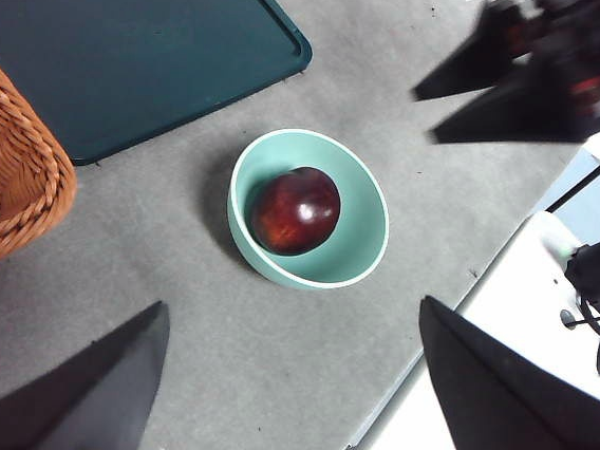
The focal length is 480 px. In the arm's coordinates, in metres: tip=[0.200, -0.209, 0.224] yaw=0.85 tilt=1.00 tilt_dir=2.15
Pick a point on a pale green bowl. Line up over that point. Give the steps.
Pale green bowl: pixel (348, 257)
Spot straight below the gripper: (168, 428)
Gap right in the image ≈ 0.109 m
Gap up in the image ≈ 0.115 m
Image right, in the arm's axes = (cos(yaw), sin(yaw)) = (cos(0.85), sin(0.85)) = (0.660, 0.751)
Image up, in the arm's axes = (-sin(yaw), cos(yaw)) = (-0.751, 0.660)
Move = gap right × image right + gap up × image up = 0.109 × (0.660, 0.751) + 0.115 × (-0.751, 0.660) = (-0.014, 0.158) m
Goal = tip + move = (0.200, -0.209) + (-0.014, 0.158) = (0.186, -0.051) m
Length of the move = √((-0.014)² + 0.158²) = 0.159 m
Lined up to begin with (within 0.02 m)? 0.159 ≥ 0.02, so no
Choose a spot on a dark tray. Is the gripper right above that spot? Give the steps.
Dark tray: pixel (123, 49)
Spot straight below the gripper: (168, 428)
Gap right in the image ≈ -0.078 m
Gap up in the image ≈ 0.269 m
Image right, in the arm's axes = (cos(yaw), sin(yaw)) = (cos(0.85), sin(0.85)) = (0.660, 0.751)
Image up, in the arm's axes = (-sin(yaw), cos(yaw)) = (-0.751, 0.660)
Move = gap right × image right + gap up × image up = -0.078 × (0.660, 0.751) + 0.269 × (-0.751, 0.660) = (-0.253, 0.119) m
Goal = tip + move = (0.200, -0.209) + (-0.253, 0.119) = (-0.053, -0.090) m
Length of the move = √((-0.253)² + 0.119²) = 0.280 m
Lined up (within 0.02 m)? 0.280 ≥ 0.02, so no
